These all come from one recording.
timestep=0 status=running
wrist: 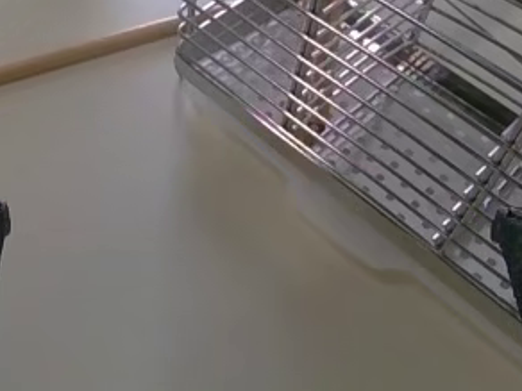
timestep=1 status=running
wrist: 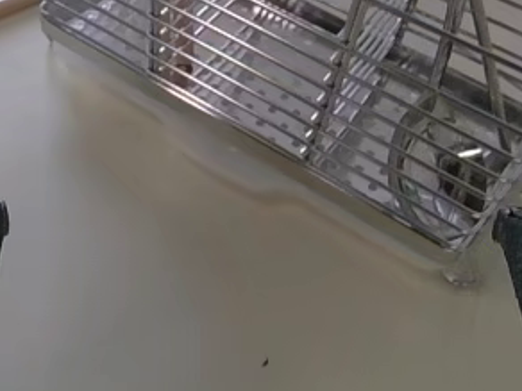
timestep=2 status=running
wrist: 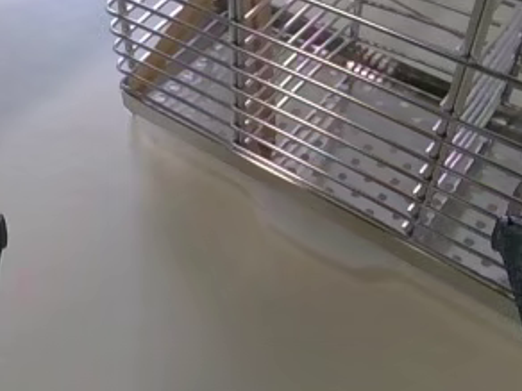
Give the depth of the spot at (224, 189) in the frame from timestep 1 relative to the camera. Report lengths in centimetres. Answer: Depth: 29.8 cm.
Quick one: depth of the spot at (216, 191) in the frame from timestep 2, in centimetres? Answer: It's about 30.7 cm away.
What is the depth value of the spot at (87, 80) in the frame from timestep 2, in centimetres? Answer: Maybe 35.3 cm.
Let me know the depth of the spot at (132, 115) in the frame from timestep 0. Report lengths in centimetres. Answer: Somewhere near 32.5 cm.
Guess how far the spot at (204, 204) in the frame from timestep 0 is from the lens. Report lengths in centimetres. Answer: Close to 30.1 cm.
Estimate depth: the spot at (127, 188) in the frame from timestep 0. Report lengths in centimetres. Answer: Around 30.1 cm.
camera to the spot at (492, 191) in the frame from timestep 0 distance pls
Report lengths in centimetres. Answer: It's 24.1 cm away.
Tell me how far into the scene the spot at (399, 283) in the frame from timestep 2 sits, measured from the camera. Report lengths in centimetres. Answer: Around 27.9 cm.
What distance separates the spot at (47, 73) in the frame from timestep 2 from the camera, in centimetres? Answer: Estimated at 35.5 cm.
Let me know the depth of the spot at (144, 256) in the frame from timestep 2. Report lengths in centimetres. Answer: The depth is 28.5 cm.
